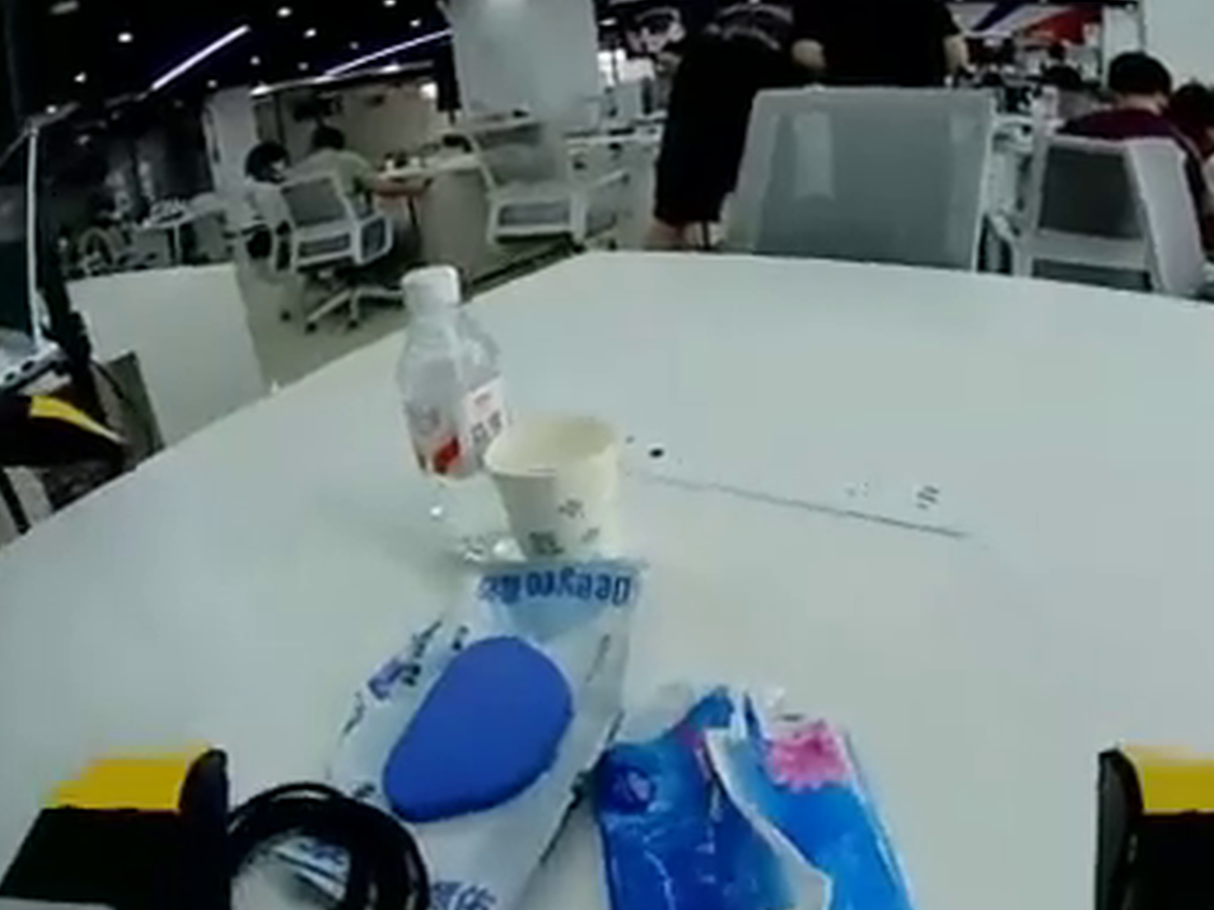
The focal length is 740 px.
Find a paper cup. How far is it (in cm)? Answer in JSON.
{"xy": [551, 467], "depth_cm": 39.9}
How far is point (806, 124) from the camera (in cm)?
115.4
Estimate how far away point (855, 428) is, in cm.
55.9
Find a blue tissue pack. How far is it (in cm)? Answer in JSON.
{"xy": [743, 838], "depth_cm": 21.2}
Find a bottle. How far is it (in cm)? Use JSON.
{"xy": [449, 365], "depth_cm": 40.4}
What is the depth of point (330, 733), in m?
0.327
